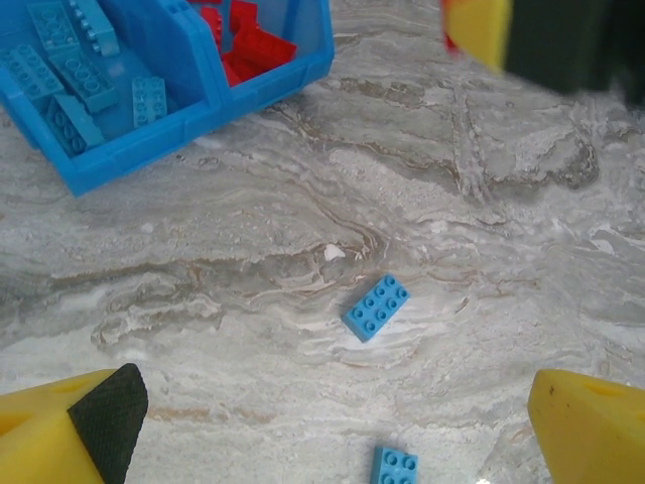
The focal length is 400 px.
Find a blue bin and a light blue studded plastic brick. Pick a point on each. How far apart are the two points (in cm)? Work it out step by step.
Blue bin: at (166, 42), depth: about 36.4 cm
Light blue studded plastic brick: at (368, 317), depth: about 36.6 cm
Difference across the image: about 31.6 cm
Depth difference = 36.6 - 36.4 = 0.2 cm
Total distance = sqrt(difference across the image^2 + depth difference^2) = sqrt(31.6^2 + 0.2^2) = 31.6 cm
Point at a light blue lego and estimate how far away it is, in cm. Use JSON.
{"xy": [97, 27], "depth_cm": 40.4}
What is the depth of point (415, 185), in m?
0.469
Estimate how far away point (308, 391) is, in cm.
34.5
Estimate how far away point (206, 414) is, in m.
0.318
